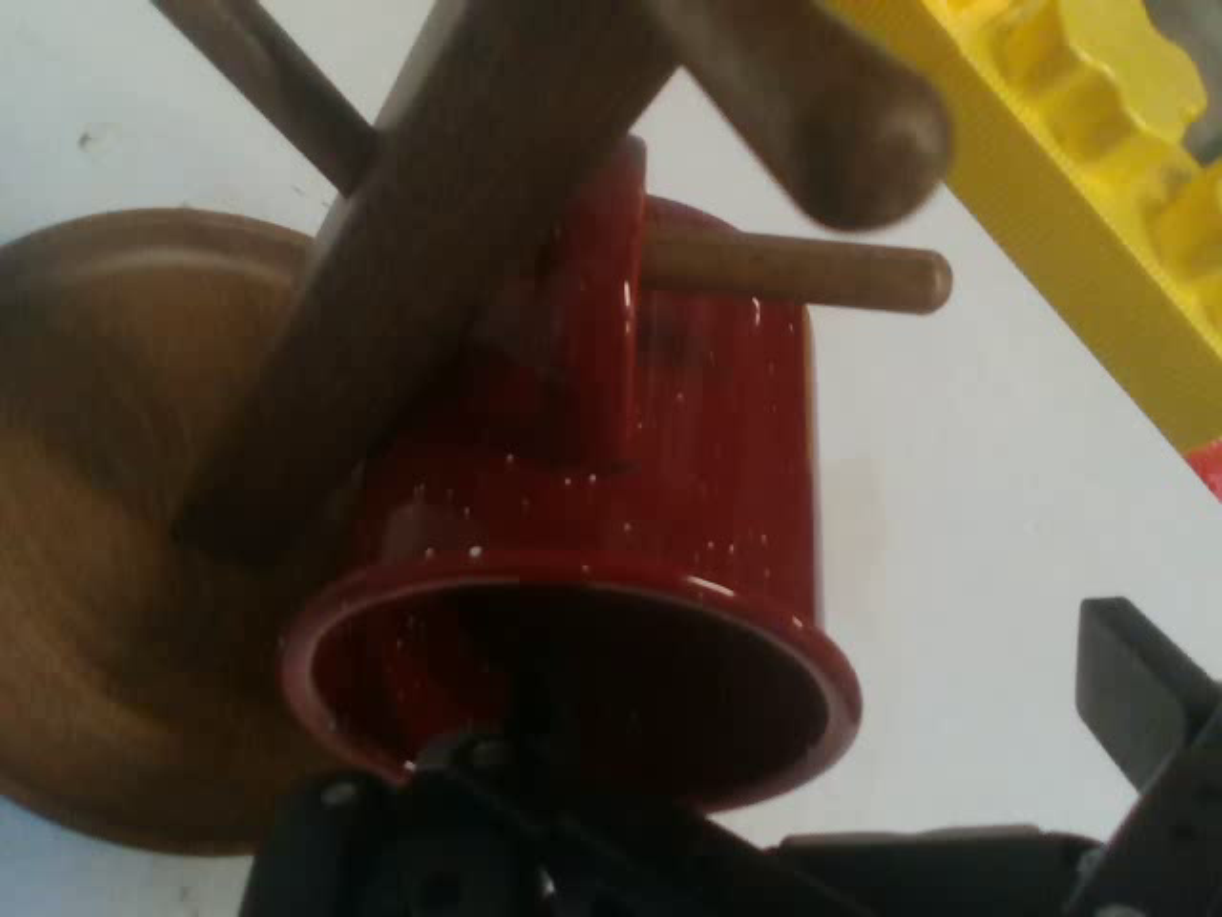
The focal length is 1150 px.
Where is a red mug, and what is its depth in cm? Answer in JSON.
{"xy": [587, 526], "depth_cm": 16.9}
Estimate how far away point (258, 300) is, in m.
0.28
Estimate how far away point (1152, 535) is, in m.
0.44
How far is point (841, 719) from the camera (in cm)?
19.0
